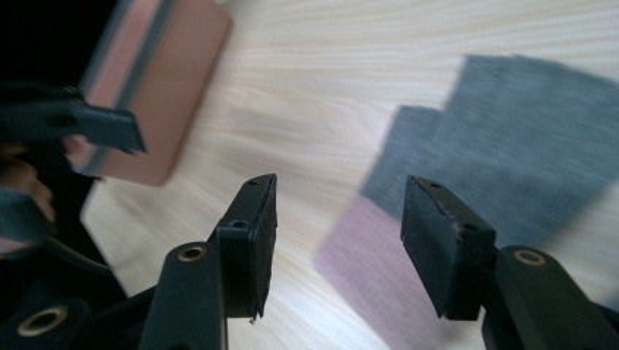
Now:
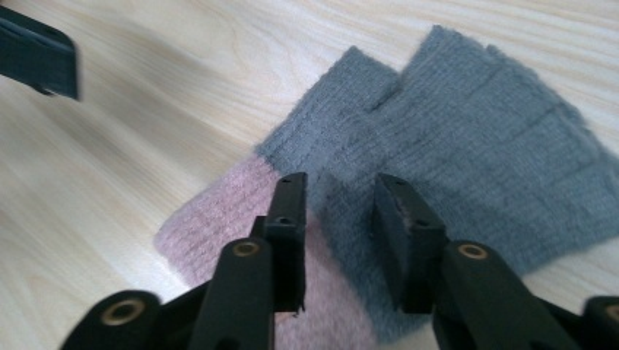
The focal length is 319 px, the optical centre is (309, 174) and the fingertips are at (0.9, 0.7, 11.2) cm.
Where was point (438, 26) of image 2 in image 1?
[465, 57]
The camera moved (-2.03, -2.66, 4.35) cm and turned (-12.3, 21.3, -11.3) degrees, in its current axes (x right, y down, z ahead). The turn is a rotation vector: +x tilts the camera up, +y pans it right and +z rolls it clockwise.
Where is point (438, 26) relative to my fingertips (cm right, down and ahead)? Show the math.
Match in image 1: (465, 57)
Lens distortion: small
Corrected for the turn = (465, 57) rotated by (12.3, -21.3, 11.3) degrees = (369, 13)
Parallax in x = 369 - 438 = -69 px
Pixels from centre = 369 - 309 = 60 px
Depth = (focal length * move right - pixels from centre * move ahead) / parallax = (319 * (-2.03) - 60 * 4.35) / (-69) = (-647.57 - 261) / (-69) = -908.57 / (-69) = 13.2 cm
Right of the camera = (x - centre x) * depth / focal length = (438 - 309) * 13.2 / 319 = 5.3 cm
Down from the camera = (y - centre y) * depth / focal length = (26 - 174) * 13.2 / 319 = -6.1 cm
From the fingertips = (right, down, depth) - fingertips = (5.3, -6.1, 13.2) - (0.9, 0.7, 11.2) = (4.4, -6.8, 2.0) cm
Would the fingertips close on that exact spot? no
